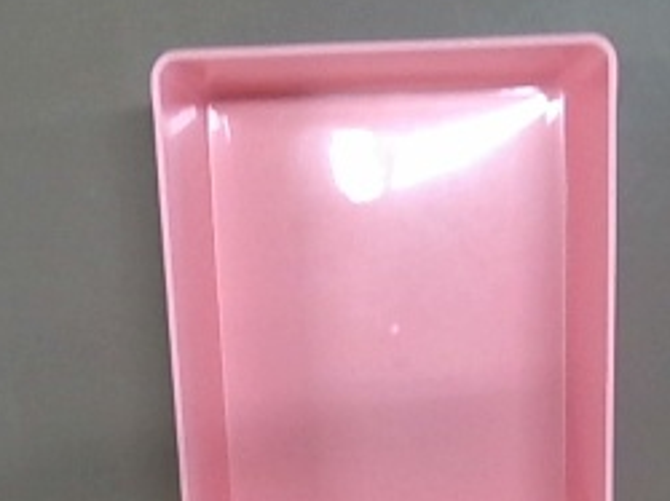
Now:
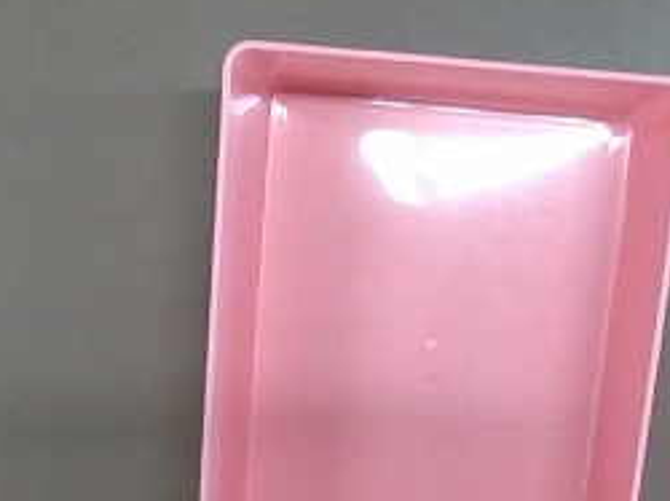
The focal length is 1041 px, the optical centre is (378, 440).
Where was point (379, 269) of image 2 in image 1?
[334, 262]
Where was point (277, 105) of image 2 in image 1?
[213, 114]
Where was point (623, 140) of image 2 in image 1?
[557, 105]
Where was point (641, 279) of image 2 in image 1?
[591, 239]
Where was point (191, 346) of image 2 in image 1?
[159, 362]
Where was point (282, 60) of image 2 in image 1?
[211, 67]
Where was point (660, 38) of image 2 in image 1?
[580, 1]
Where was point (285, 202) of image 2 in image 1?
[233, 208]
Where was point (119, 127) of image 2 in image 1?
[60, 155]
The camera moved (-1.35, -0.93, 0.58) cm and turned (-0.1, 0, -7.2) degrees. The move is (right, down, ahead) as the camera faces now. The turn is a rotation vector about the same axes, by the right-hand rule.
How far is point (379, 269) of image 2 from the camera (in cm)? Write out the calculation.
Match in image 1: (334, 262)
Lens distortion: small
Without the rotation = (334, 262) rotated by (0.1, 0, 7.2) degrees = (357, 256)
Parallax in x = 357 − 379 = -22 px
Pixels from centre = 357 − 378 = -21 px
Depth = (focal length × move right − pixels from centre × move ahead) ÷ parallax = (1041 × (-1.35) − (-21) × 0.58) ÷ (-22) = (-1405.35 − (-12.18)) ÷ (-22) = -1393.17 ÷ (-22) = 63.3 cm
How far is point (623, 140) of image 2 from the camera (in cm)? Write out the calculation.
Match in image 1: (557, 105)
Lens distortion: small
Without the rotation = (557, 105) rotated by (0.1, 0, 7.2) degrees = (598, 128)
Parallax in x = 598 − 623 = -25 px
Pixels from centre = 598 − 378 = 220 px
Depth = (focal length × move right − pixels from centre × move ahead) ÷ parallax = (1041 × (-1.35) − 220 × 0.58) ÷ (-25) = (-1405.35 − 127.6) ÷ (-25) = -1532.95 ÷ (-25) = 61.3 cm
